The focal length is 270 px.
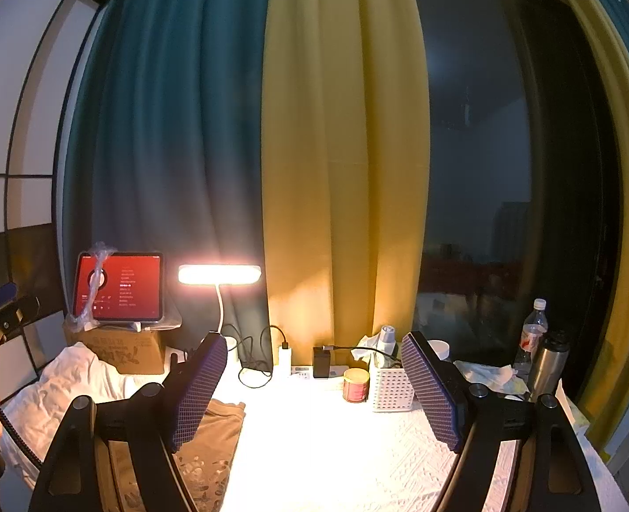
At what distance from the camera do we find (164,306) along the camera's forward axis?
0.545 m

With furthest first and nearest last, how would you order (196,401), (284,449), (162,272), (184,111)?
(162,272) > (184,111) > (284,449) > (196,401)

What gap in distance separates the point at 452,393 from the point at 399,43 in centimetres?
56.0

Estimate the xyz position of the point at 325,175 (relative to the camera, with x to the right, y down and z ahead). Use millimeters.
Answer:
(20, -143, 471)

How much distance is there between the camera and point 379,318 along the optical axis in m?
0.554

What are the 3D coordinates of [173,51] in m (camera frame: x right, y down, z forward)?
(-0.336, -0.489, 0.445)

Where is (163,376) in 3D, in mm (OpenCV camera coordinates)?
(-364, 288, 537)

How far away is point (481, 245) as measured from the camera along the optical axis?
724 mm

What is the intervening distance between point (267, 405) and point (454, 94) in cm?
94.2

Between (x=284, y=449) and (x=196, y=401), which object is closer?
(x=196, y=401)

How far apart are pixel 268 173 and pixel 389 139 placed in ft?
0.802

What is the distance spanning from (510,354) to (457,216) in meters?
0.564

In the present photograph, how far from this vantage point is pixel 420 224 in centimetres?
47.0

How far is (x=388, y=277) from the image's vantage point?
520mm

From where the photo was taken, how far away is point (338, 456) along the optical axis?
0.374m

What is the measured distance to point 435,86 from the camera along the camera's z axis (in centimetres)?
60.1

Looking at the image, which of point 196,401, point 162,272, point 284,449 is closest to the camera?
point 196,401

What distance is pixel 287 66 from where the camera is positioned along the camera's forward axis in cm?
44.8

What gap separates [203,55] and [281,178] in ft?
1.103

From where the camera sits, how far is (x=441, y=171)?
657mm

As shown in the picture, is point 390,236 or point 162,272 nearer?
point 390,236

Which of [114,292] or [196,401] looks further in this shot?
[114,292]

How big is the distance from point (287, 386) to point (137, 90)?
2.642 ft
